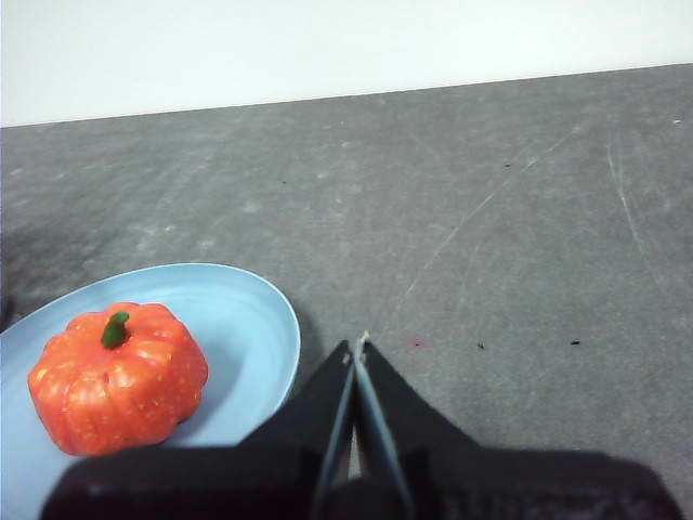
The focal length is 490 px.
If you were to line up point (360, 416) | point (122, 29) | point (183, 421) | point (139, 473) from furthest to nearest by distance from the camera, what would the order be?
point (122, 29) → point (183, 421) → point (360, 416) → point (139, 473)

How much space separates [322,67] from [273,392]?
0.571m

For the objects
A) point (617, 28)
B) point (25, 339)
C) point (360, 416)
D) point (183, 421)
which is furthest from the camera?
point (617, 28)

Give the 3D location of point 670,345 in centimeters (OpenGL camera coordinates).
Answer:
(17.4, -4.8, -27.0)

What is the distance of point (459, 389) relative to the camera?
0.861ft

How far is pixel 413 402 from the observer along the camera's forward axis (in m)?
0.093

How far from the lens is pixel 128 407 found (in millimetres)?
219

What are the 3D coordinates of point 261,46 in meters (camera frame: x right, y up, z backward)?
(-0.135, 0.306, -0.706)

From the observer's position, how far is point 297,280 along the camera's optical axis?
1.184 ft

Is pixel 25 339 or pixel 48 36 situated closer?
pixel 25 339

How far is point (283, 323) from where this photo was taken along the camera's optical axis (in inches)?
11.86

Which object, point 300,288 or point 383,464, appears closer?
point 383,464

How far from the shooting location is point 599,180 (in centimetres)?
42.9

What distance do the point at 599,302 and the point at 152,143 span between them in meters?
0.569

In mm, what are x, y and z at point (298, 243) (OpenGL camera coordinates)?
(-47, 13, -403)

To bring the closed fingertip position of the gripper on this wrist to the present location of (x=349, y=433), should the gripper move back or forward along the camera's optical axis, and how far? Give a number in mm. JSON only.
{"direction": "back", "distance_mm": 21}

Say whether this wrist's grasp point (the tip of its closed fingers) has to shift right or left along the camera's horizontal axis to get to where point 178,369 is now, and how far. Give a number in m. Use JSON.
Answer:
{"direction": "left", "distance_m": 0.086}

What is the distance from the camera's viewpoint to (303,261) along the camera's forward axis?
0.380 m

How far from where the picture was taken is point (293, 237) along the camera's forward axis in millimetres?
411

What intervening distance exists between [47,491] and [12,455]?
0.123 ft

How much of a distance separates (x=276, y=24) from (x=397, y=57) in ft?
0.580

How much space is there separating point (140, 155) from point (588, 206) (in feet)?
1.691

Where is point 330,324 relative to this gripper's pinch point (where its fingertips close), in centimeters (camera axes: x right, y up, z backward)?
(-1.6, -1.7, -18.4)

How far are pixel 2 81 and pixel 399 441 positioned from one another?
932 millimetres

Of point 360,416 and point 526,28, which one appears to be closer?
point 360,416

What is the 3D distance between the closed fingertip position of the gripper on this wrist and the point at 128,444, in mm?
150

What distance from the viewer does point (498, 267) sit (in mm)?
345
